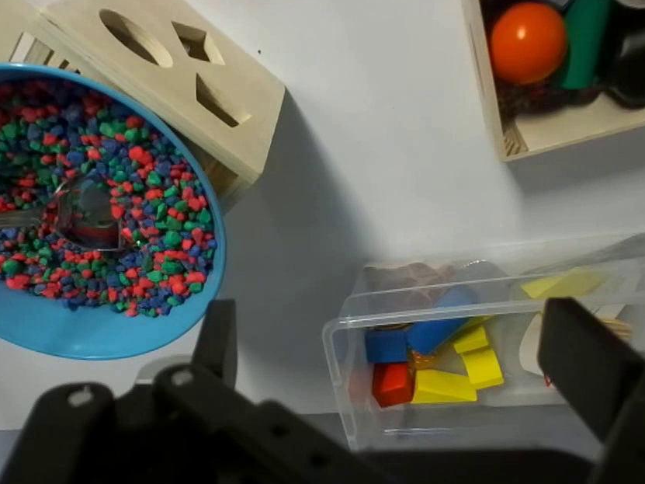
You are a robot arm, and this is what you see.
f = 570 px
If I'm looking through this camera, how far away is the brown box near x=606, y=127?
About 39.3 centimetres.
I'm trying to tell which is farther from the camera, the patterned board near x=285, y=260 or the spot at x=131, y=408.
I don't see a patterned board.
